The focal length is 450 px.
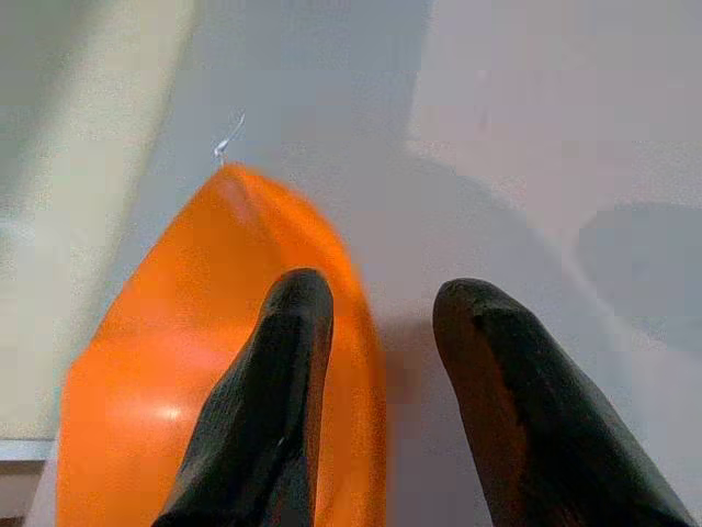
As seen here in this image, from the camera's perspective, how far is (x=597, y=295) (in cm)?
10.1

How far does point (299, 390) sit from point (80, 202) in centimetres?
43.5

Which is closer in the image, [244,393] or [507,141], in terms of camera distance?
[244,393]

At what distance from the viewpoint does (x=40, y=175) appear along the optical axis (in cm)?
39.0

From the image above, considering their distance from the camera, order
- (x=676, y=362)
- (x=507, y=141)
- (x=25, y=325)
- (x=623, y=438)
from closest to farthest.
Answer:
(x=623, y=438)
(x=676, y=362)
(x=507, y=141)
(x=25, y=325)

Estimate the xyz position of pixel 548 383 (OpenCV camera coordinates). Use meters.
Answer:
(0.028, 0.018, 0.062)

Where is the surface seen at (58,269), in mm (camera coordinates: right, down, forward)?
(-267, 10, 405)

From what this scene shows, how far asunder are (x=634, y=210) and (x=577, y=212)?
0.039ft

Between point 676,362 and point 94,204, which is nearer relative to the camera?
point 676,362

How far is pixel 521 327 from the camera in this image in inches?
2.83

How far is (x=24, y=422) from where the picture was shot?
1.284 ft

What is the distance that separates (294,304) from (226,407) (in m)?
0.022

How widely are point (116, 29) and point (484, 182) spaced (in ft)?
1.471

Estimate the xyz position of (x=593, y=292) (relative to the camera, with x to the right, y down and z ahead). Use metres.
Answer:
(0.056, 0.008, 0.101)

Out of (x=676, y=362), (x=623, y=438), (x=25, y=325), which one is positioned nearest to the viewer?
(x=623, y=438)

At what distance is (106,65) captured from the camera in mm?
423

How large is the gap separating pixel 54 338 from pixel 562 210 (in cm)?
44.5

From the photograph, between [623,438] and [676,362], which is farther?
[676,362]

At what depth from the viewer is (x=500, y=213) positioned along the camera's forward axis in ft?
0.390

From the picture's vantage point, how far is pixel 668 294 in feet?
0.306

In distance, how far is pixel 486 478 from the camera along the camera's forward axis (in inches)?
2.87

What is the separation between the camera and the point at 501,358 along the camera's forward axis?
2.73 inches

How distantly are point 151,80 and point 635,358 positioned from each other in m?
0.489
